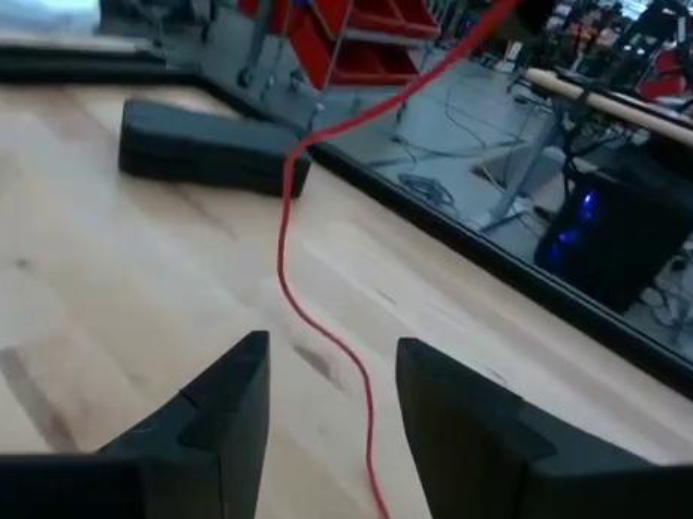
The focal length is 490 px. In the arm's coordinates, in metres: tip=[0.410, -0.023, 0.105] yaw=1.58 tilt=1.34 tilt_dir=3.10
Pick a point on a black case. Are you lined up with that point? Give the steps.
Black case: pixel (187, 147)
Going straight down, the gripper lands: below the image
Offset right in the image ≈ -0.079 m
Offset up in the image ≈ 0.292 m
Image right, in the arm's axes = (cos(yaw), sin(yaw)) = (cos(1.58), sin(1.58)) = (-0.009, 1.000)
Image up, in the arm's axes = (-sin(yaw), cos(yaw)) = (-1.000, -0.009)
Move = offset right × image right + offset up × image up = -0.079 × (-0.009, 1.000) + 0.292 × (-1.000, -0.009) = (-0.291, -0.082) m
Target = tip + move = (0.410, -0.023) + (-0.291, -0.082) = (0.119, -0.105) m
Length of the move = √((-0.291)² + (-0.082)²) = 0.302 m
Lined up (within 0.02 m)? 0.302 ≥ 0.02, so no
